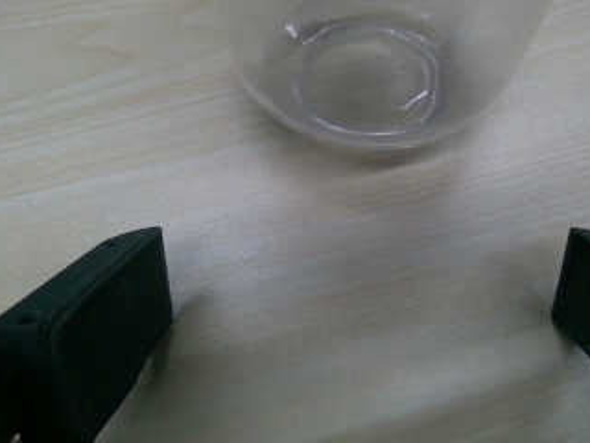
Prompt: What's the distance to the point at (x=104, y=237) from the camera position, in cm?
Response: 11.6 cm

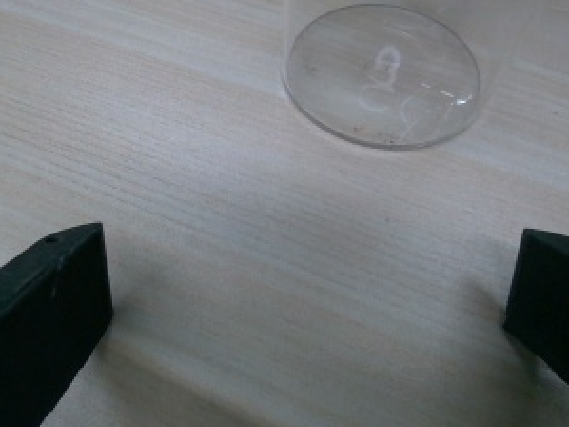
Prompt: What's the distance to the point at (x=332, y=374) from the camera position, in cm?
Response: 9.2 cm

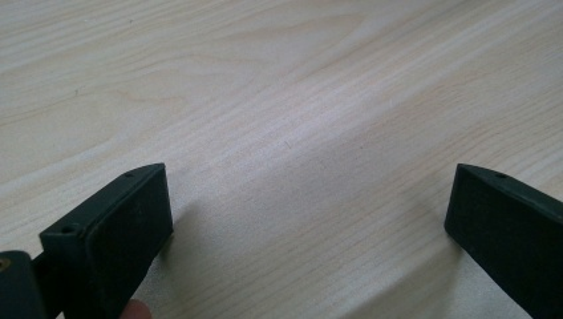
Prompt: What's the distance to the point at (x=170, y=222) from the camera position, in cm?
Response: 9.7 cm

